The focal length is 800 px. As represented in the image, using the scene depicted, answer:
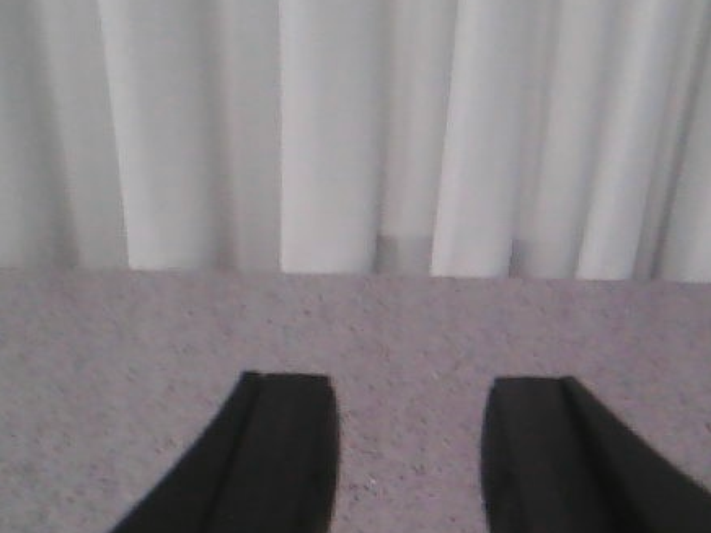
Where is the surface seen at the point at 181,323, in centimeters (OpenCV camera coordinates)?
(-13.6, 4.5, 64.7)

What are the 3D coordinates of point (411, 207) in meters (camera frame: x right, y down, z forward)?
(0.051, -0.053, 0.716)

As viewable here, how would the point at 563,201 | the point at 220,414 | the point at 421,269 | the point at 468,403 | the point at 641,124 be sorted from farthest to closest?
the point at 421,269
the point at 563,201
the point at 641,124
the point at 468,403
the point at 220,414

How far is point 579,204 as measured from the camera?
0.68 m

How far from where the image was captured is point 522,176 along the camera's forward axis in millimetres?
682

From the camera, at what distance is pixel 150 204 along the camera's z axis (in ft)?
2.26

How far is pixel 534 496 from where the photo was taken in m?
0.09

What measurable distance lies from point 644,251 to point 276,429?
66.8 cm

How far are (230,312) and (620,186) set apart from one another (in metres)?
0.34

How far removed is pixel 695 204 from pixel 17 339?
22.17 inches

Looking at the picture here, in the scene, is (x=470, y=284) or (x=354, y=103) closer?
(x=354, y=103)

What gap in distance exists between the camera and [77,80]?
26.74 inches

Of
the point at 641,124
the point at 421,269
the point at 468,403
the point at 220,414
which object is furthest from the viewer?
the point at 421,269

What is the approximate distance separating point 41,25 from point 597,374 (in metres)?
0.52

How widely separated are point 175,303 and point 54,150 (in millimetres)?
178

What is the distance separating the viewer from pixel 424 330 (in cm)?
63.5

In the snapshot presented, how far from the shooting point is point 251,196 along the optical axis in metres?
0.72

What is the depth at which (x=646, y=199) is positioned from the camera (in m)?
0.67

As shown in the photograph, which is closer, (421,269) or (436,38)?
(436,38)

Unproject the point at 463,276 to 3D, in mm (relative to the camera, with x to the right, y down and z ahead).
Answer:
(97, 9, 708)

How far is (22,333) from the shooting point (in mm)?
639

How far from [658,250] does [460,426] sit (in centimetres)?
30.1

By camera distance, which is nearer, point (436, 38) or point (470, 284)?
point (436, 38)
